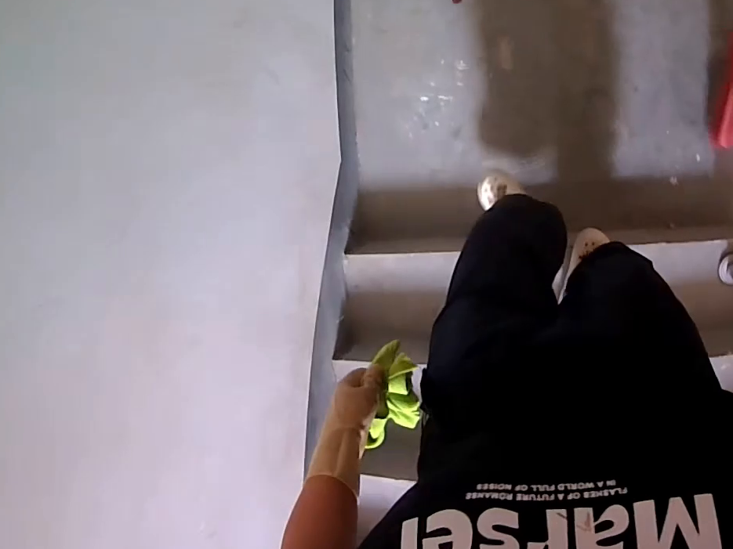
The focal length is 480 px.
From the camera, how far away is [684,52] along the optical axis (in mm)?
1067

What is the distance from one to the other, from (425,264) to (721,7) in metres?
1.200

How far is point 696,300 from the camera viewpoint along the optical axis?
107.3cm

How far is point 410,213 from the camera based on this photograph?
1440mm

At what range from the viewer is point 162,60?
69.4 cm

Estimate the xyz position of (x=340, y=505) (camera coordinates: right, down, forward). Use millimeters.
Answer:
(-38, 236, 457)

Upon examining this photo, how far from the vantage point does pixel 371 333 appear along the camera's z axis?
1.556 meters

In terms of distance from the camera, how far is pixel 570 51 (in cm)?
117.9

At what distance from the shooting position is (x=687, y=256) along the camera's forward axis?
1.044m

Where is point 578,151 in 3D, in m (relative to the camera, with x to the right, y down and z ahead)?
(0.604, -0.352, 1.255)

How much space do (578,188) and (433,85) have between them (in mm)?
534

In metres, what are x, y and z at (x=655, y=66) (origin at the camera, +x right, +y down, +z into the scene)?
(0.813, -0.601, 1.111)

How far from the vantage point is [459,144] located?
137.2cm

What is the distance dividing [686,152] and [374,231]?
984mm

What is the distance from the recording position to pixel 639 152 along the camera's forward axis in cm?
119.5
